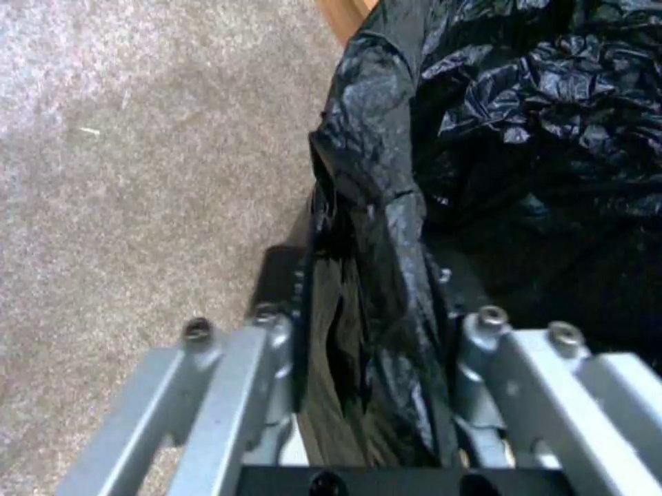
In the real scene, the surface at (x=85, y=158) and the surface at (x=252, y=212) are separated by 15 cm, point to point.
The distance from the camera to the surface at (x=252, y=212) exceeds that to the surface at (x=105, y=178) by 6 cm.
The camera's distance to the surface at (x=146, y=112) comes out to 32 cm.
